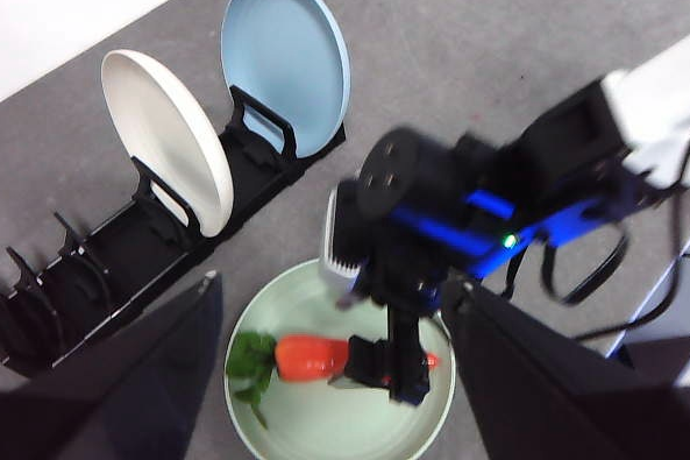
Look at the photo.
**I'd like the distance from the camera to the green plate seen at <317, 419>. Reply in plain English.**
The z-distance from the camera to the green plate is 0.455 m.

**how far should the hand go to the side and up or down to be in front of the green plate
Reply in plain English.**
The lateral and vertical move bringing the gripper in line with the green plate is 0.015 m left and 0.279 m down.

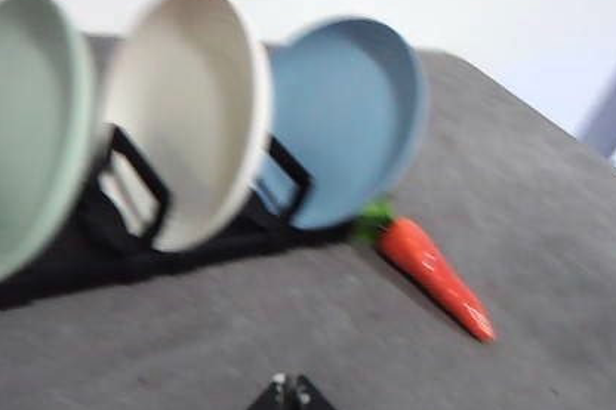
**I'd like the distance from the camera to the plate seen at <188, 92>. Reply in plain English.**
The z-distance from the camera to the plate seen at <188, 92> is 0.529 m.

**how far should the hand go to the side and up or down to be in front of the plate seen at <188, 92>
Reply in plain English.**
The lateral and vertical move bringing the gripper in line with the plate seen at <188, 92> is 0.080 m left and 0.012 m up.

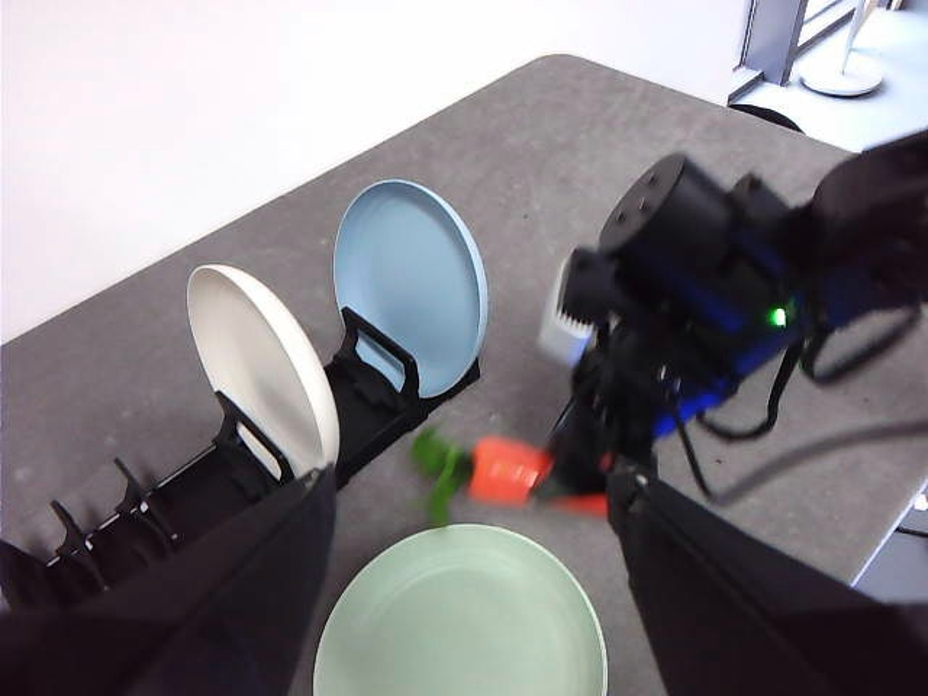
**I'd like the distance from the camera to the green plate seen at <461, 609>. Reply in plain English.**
The z-distance from the camera to the green plate is 0.498 m.

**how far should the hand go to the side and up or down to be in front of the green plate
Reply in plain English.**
The lateral and vertical move bringing the gripper in line with the green plate is 0.010 m left and 0.287 m down.

